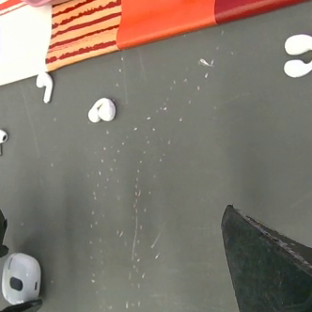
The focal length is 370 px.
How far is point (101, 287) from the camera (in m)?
0.343
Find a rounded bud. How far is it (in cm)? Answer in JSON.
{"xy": [101, 110], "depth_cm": 33.7}
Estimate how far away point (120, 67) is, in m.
0.342
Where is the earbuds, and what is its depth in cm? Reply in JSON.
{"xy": [45, 86], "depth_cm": 39.7}
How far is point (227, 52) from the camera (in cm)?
28.5
